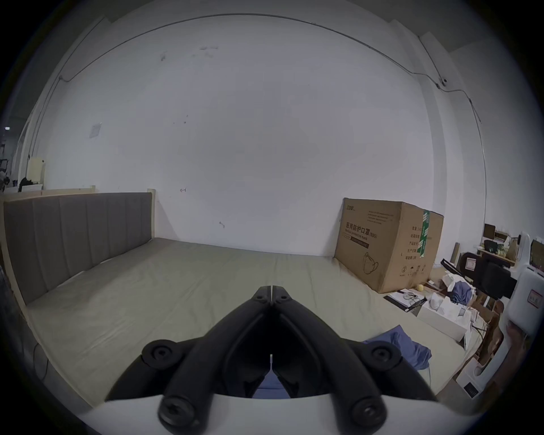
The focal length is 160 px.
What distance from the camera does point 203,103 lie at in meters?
1.002

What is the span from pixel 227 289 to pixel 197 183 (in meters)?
0.818

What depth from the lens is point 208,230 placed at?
3.770 ft

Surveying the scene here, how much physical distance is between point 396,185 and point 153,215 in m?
2.209

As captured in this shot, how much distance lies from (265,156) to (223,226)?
1.967ft

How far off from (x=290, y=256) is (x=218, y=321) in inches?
31.24

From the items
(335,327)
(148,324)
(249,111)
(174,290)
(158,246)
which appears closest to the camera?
(148,324)

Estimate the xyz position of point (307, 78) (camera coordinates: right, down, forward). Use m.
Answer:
(0.310, -1.240, 1.058)

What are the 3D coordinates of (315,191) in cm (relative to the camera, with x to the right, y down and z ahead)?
(33.3, -20.5, 120.0)

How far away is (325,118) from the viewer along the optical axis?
3.698ft

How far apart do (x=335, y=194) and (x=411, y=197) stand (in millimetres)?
1026

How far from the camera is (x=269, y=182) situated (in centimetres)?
115.3

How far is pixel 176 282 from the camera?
0.583 metres

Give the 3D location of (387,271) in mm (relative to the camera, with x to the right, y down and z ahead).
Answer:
(595, 276, 667)

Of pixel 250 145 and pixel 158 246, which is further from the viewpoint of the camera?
pixel 250 145

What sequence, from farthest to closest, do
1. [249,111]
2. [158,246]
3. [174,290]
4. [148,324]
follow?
[249,111] > [158,246] > [174,290] > [148,324]

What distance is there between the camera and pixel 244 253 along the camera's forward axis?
109.9 cm

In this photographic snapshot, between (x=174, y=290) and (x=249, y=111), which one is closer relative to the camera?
(x=174, y=290)

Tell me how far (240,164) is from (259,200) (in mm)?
301

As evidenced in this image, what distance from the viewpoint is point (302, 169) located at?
45.92 inches

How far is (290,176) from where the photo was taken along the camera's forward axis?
1.164 m

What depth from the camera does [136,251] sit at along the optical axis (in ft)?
2.462

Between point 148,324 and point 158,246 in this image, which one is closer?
point 148,324
